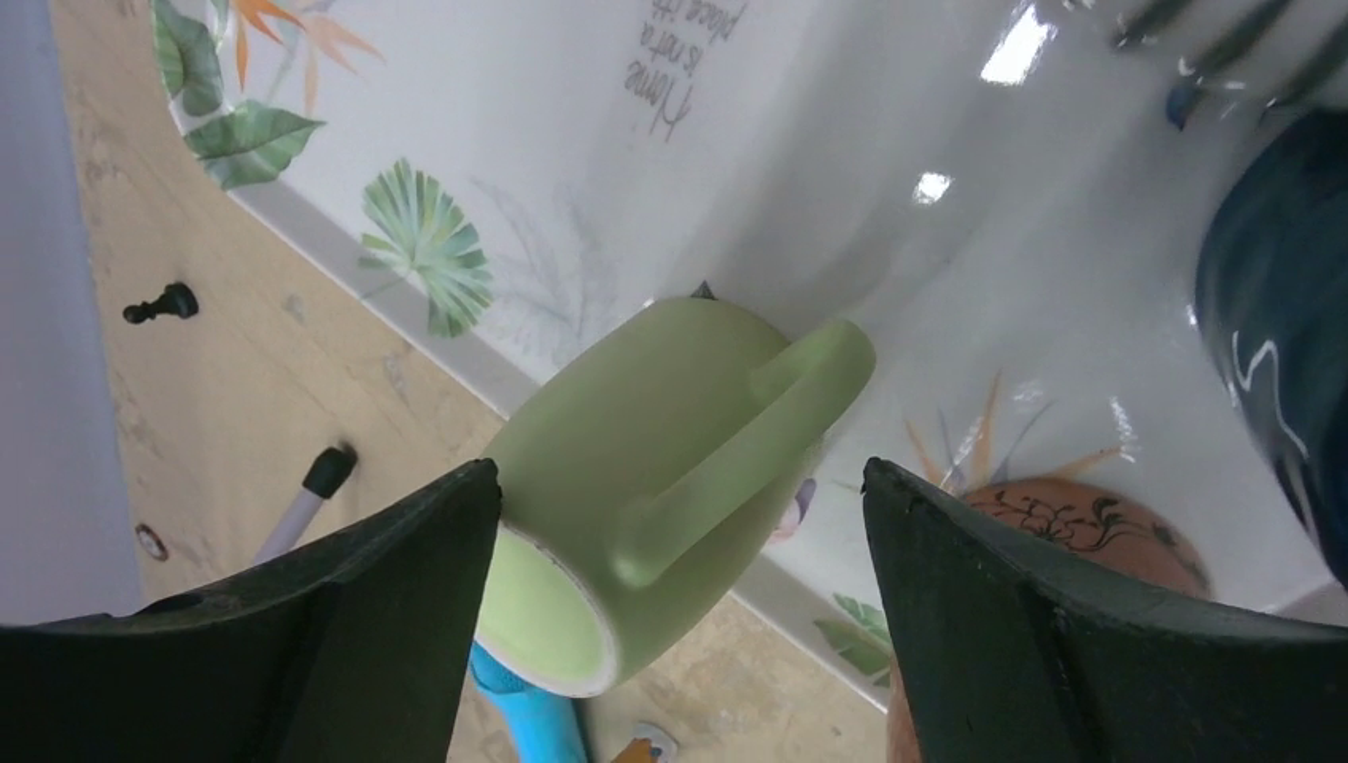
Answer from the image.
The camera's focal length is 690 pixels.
Operator: Which of the two, the dark blue mug located at (1270, 294) or the leaf-print tray, is further from the camera?
Robot: leaf-print tray
Operator: I need the width of the green mug located at (652, 453). (Unit: cm)
Robot: 7.0
Operator: Roughly how long would you say the green mug located at (652, 453) is in cm?
Robot: 11.7
